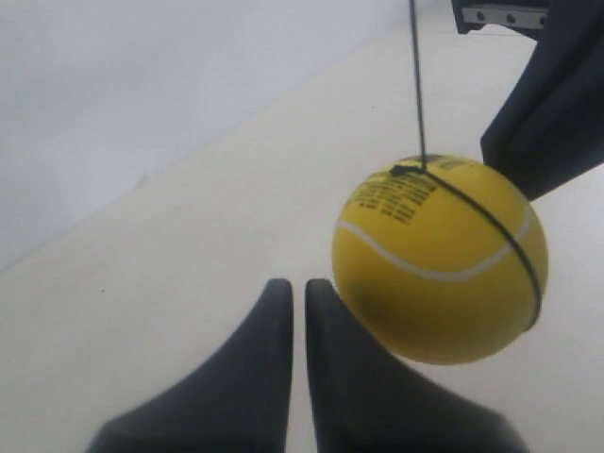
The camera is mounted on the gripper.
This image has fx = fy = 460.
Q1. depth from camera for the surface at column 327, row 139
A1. 61.4 centimetres

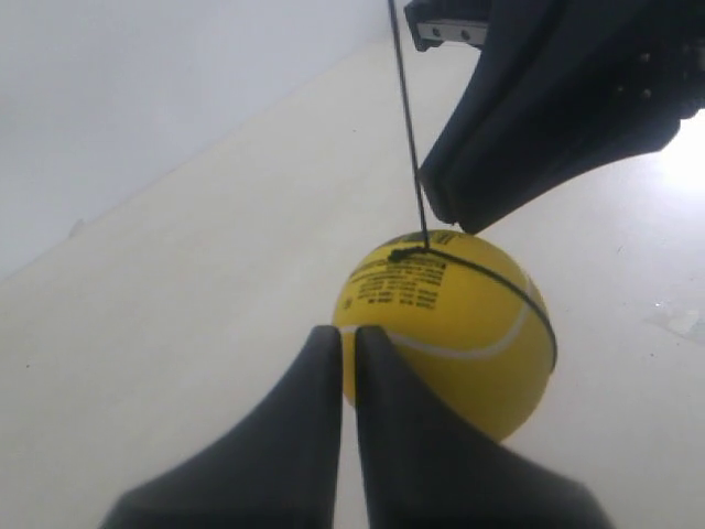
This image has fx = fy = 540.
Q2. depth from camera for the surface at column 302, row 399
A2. 8.2 centimetres

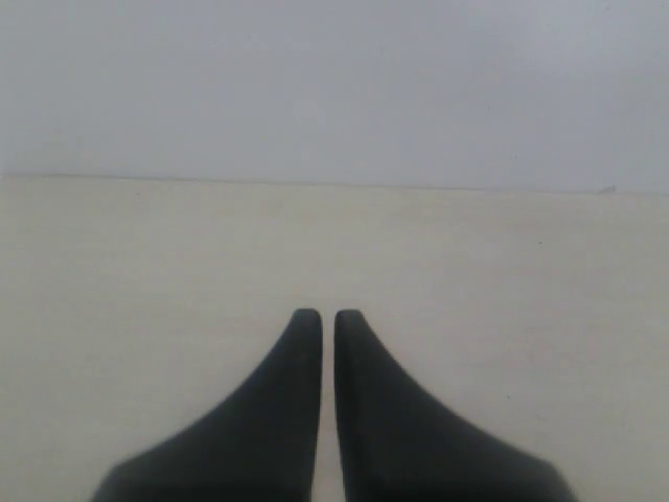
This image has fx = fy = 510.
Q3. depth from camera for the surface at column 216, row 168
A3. 60.2 centimetres

